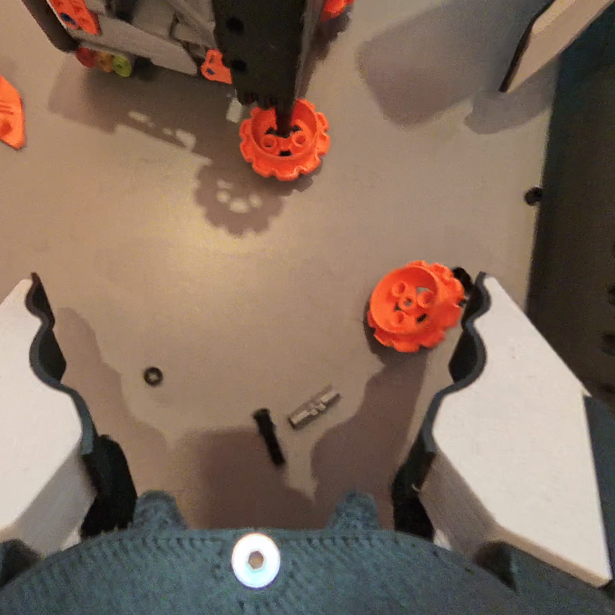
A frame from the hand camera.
<question>Please tell me the depth of the grey pin near (313, 413) as seen from the camera. Answer in cm. Tell me briefly.</question>
<answer>That's 17.0 centimetres.</answer>
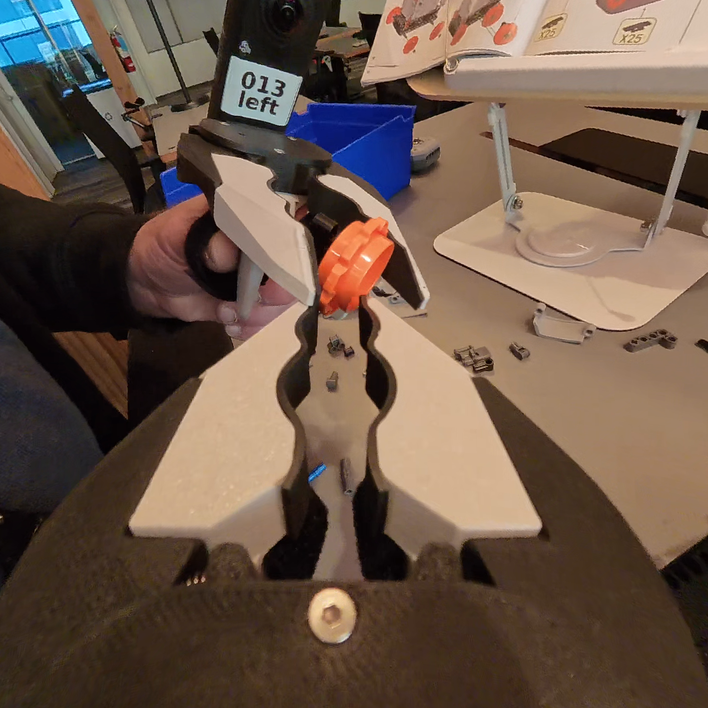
<question>Please tell me the depth of the white stand near (585, 268) as seen from the camera. Answer in cm. Tell me briefly.</question>
<answer>That's 38.8 centimetres.</answer>
